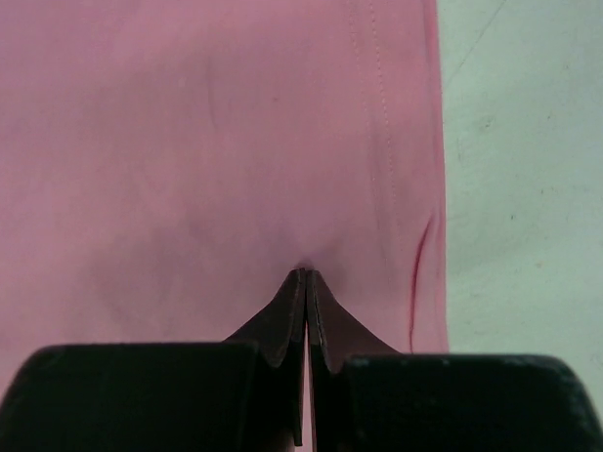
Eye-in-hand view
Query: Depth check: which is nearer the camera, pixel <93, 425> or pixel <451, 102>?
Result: pixel <93, 425>
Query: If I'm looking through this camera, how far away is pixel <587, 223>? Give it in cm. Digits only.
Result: 15.3
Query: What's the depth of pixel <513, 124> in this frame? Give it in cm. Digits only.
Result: 13.5
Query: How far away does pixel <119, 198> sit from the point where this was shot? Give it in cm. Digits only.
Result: 14.7
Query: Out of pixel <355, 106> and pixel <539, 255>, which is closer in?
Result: pixel <355, 106>
